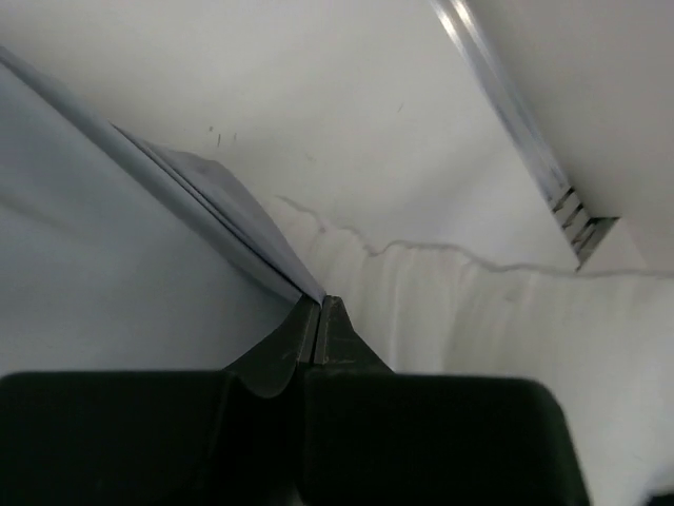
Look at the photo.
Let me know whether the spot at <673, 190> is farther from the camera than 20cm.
Yes
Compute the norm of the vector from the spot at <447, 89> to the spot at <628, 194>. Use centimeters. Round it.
29cm
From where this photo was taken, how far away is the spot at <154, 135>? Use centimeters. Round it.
35cm
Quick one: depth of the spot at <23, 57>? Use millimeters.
309mm
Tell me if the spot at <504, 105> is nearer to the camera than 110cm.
Yes
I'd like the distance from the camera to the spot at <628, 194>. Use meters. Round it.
0.54m
